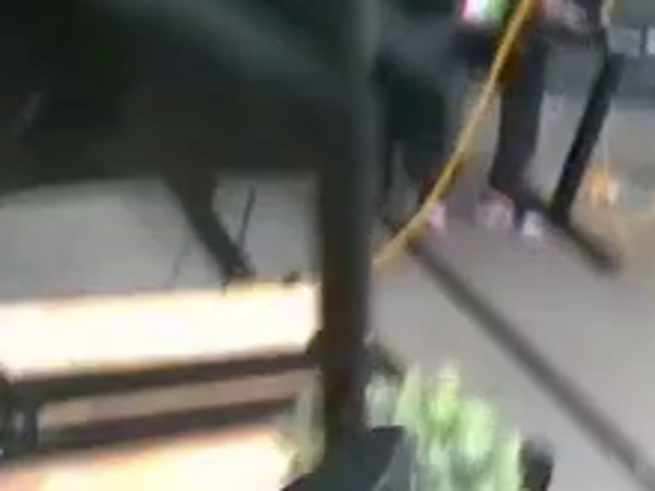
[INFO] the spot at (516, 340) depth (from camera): 2.7 meters.
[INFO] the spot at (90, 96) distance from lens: 0.2 meters.
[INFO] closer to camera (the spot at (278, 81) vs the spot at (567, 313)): The spot at (278, 81).
